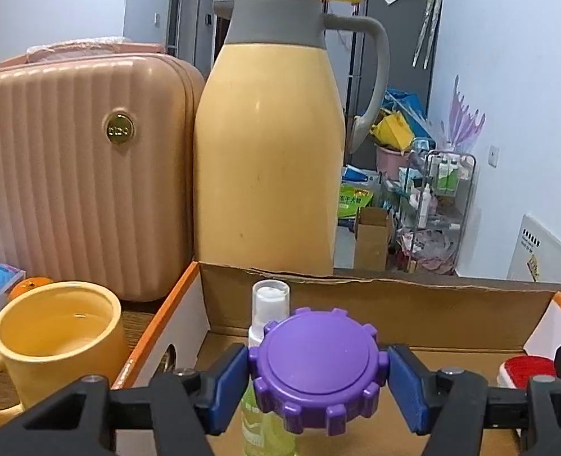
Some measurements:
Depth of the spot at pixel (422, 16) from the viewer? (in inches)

Roughly 98.1 in

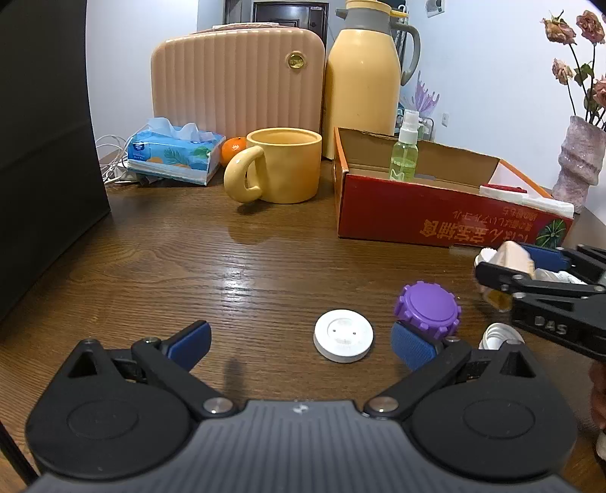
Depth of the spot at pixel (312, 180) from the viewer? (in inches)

Roughly 13.5 in

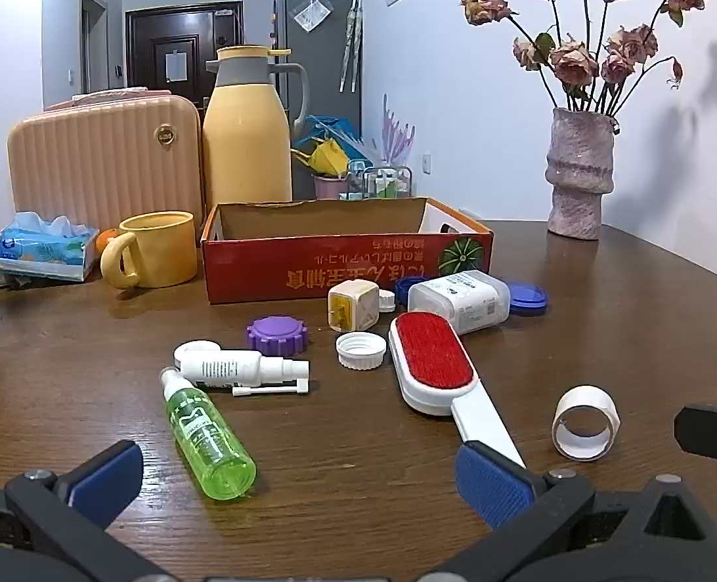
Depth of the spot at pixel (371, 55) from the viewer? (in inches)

Roughly 112.2 in

